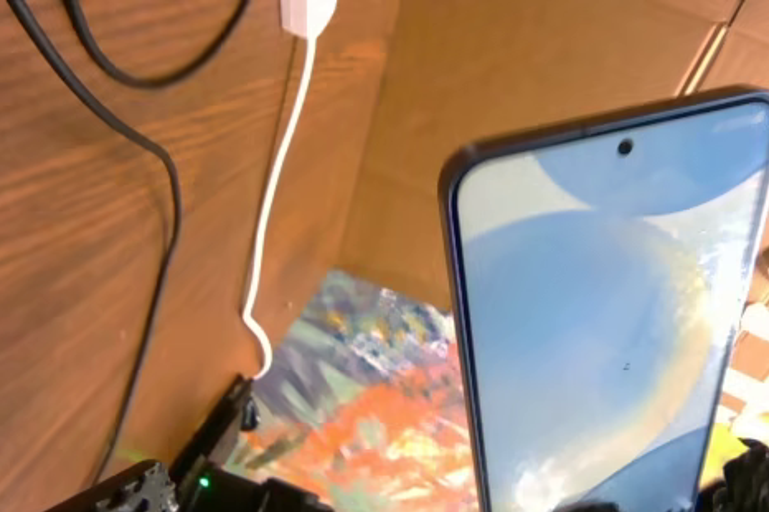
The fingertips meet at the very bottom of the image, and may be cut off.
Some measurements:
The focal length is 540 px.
> Is the phone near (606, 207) at a distance of less than 20 centimetres from the tips of the gripper fingers? (yes/no)
Yes
